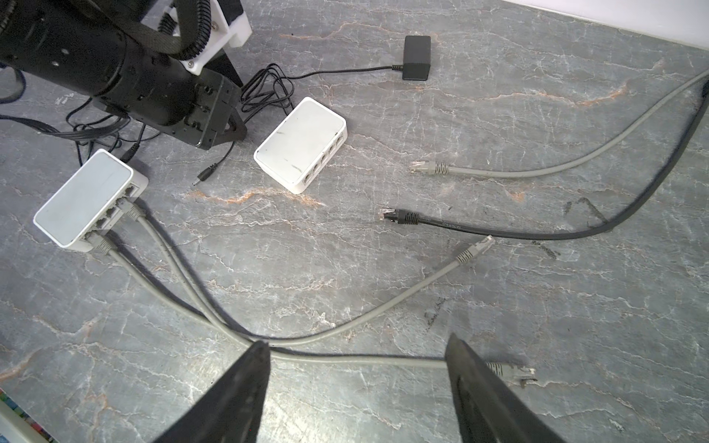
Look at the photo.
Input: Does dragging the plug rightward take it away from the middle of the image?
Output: No
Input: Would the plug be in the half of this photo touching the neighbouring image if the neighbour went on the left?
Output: Yes
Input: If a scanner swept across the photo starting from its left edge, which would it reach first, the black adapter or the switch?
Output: The switch
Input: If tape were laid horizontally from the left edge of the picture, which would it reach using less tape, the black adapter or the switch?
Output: The switch
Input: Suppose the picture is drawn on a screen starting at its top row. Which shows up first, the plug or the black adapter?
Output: The black adapter
